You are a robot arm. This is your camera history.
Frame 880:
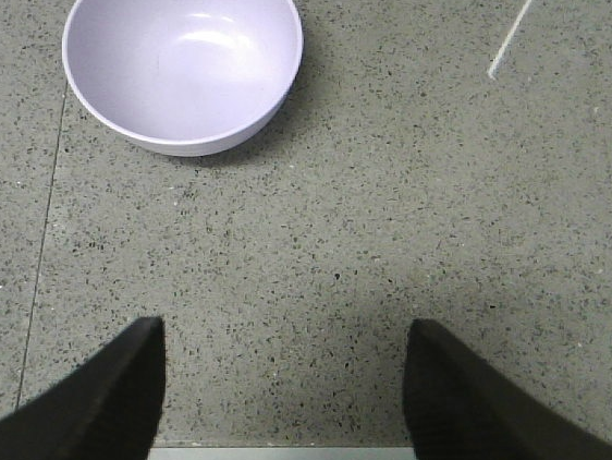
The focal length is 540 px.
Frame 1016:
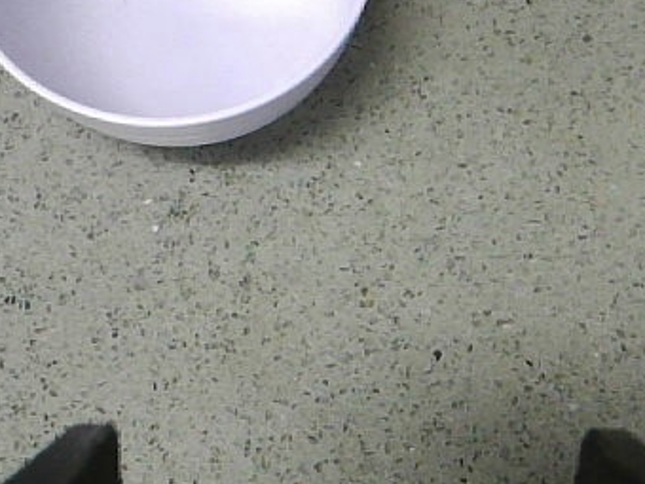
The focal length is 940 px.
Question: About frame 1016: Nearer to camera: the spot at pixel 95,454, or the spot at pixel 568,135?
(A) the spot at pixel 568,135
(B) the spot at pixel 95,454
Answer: (B) the spot at pixel 95,454

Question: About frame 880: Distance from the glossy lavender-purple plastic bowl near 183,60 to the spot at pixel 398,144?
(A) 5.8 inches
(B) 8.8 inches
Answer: (A) 5.8 inches

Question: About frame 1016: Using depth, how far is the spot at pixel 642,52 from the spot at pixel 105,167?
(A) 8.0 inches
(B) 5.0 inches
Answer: (A) 8.0 inches

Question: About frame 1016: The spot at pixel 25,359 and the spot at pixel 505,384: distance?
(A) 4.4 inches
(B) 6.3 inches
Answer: (B) 6.3 inches

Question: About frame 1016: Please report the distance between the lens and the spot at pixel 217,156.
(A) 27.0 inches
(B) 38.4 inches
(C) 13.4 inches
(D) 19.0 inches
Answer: (C) 13.4 inches

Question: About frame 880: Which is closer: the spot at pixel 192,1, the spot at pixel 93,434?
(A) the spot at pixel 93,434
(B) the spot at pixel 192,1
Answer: (A) the spot at pixel 93,434

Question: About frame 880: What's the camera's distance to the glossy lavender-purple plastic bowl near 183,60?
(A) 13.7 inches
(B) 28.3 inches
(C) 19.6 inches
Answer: (A) 13.7 inches

